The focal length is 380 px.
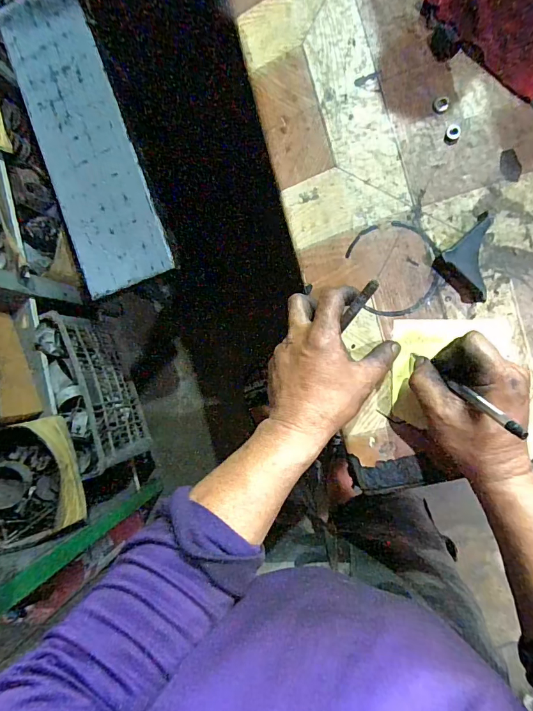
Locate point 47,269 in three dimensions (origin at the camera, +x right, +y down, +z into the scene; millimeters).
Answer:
(-589, -231, 1033)

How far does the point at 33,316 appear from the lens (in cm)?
92.8

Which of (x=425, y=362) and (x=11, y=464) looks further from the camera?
(x=11, y=464)

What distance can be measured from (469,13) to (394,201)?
7.34 inches

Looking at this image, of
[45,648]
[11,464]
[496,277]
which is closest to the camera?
[45,648]

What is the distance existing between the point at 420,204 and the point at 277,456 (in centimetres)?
27.8

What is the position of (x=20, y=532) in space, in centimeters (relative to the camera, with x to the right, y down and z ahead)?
(-54.0, 38.8, 84.3)

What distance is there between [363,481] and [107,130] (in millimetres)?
878

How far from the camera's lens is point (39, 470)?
0.837 metres

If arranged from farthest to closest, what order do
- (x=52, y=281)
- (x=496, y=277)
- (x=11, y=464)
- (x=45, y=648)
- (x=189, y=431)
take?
1. (x=189, y=431)
2. (x=52, y=281)
3. (x=11, y=464)
4. (x=496, y=277)
5. (x=45, y=648)

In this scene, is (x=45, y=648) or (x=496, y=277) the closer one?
(x=45, y=648)

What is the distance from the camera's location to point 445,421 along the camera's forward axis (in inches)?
12.24

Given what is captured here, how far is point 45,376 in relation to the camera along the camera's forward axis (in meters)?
0.922

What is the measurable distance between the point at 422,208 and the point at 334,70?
0.553 feet

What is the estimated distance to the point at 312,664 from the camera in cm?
23.0

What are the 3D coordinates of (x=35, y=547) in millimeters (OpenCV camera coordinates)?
(-463, 385, 770)

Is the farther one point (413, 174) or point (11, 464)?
point (11, 464)

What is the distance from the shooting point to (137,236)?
824mm

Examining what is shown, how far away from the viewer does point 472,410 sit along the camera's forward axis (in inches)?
11.79

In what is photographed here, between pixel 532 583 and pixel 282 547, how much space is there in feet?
0.905

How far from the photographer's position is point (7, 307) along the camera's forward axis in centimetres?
91.1

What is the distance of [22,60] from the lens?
2.842 ft

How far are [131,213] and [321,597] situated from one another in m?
0.800
